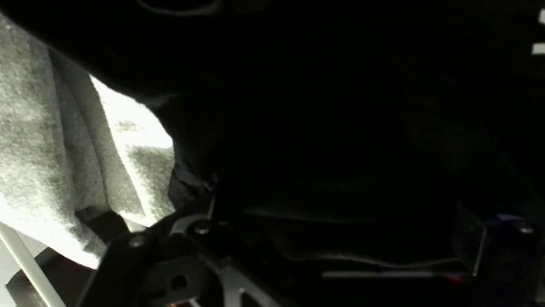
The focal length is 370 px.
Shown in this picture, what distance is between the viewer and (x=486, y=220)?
0.13 m

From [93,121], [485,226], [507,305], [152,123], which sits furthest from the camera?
[93,121]

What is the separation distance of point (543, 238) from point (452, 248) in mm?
36

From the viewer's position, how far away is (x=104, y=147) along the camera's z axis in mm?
210

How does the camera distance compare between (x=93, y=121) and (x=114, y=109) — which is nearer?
(x=114, y=109)

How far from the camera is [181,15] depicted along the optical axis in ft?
0.44

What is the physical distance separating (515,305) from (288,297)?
46 millimetres

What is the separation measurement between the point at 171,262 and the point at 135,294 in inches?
0.90

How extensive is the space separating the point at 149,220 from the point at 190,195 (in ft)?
0.13

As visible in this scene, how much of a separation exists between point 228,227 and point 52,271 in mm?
965

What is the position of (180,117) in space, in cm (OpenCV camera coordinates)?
(-4.0, -1.6, 16.1)

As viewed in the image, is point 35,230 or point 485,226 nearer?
point 485,226

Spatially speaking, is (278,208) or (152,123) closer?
(278,208)

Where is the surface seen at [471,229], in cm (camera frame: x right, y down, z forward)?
(7.1, 2.7, 13.2)

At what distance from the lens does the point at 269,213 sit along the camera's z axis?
0.504 ft

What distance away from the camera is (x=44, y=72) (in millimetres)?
169

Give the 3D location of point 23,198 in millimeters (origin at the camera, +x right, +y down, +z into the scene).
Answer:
(-132, 24, 194)

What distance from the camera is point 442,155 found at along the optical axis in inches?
5.98

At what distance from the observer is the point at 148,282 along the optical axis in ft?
0.32

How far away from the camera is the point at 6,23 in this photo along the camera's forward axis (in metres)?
0.16

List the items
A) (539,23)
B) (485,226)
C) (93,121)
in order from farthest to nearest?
(93,121) → (539,23) → (485,226)

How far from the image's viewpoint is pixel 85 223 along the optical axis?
0.21 m

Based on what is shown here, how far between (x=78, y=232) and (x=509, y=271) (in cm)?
20.3
